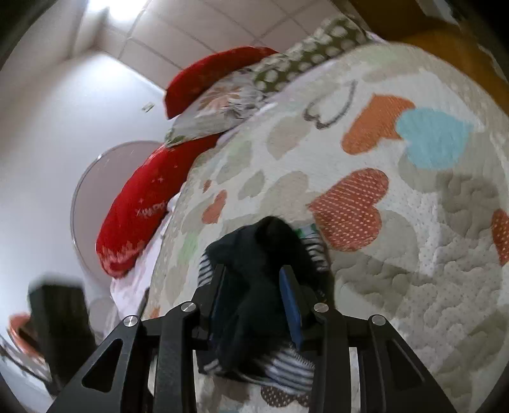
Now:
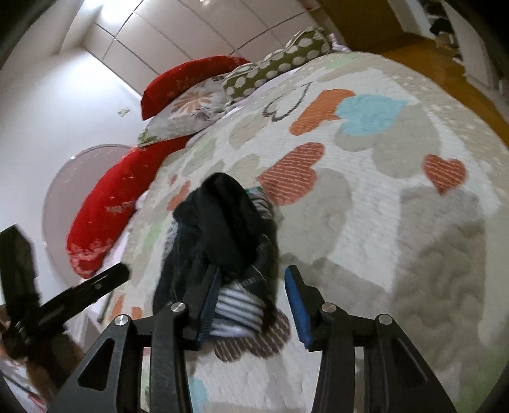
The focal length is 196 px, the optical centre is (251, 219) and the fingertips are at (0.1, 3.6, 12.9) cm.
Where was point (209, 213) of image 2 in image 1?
[259, 268]
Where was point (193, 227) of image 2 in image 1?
[238, 274]
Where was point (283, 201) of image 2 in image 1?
[342, 244]
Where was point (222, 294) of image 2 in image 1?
[275, 357]
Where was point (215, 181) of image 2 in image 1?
[267, 230]
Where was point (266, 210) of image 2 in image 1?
[322, 258]
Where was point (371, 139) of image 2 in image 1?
[441, 176]
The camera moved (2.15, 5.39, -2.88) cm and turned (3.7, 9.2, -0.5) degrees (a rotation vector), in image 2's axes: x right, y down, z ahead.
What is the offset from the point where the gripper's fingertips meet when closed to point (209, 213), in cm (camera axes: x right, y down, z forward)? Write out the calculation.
Match in image 1: (259, 268)
Lens distortion: small
With the camera's turn undone = (259, 268) rotated by (-3.7, -9.2, 0.5) degrees = (227, 282)
Shift in y = 282 - 213 = 69 px
Pixels from centre = 282 - 219 = 63 px
Depth = (focal length * move down - pixels from centre * move ahead) / shift = (196 * 5.39 - 63 * (-2.88)) / 69 = (1056.44 - (-181.44)) / 69 = 1237.88 / 69 = 17.9 cm
Right of the camera = (x - centre x) * depth / focal length = (209 - 251) * 17.9 / 196 = -3.8 cm
Down from the camera = (y - centre y) * depth / focal length = (213 - 219) * 17.9 / 196 = -0.5 cm
Offset = (right, down, depth) - fingertips = (-3.8, -0.5, 17.9) - (0.1, 3.6, 12.9) = (-3.9, -4.1, 5.0) cm
If I closed now, would that point be between the fingertips? no
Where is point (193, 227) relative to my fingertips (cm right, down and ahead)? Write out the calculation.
Match in image 1: (238, 274)
Lens distortion: small
With the camera's turn undone = (238, 274) rotated by (-3.7, -9.2, 0.5) degrees = (205, 289)
Shift in y = 289 - 227 = 62 px
Pixels from centre = 289 - 219 = 70 px
Depth = (focal length * move down - pixels from centre * move ahead) / shift = (196 * 5.39 - 70 * (-2.88)) / 62 = (1056.44 - (-201.6)) / 62 = 1258.04 / 62 = 20.3 cm
Right of the camera: about -6.2 cm
Down from the camera: about 0.9 cm
Offset = (right, down, depth) - fingertips = (-6.2, 0.9, 20.3) - (0.1, 3.6, 12.9) = (-6.3, -2.7, 7.4) cm
If I closed now, would that point be between the fingertips? no
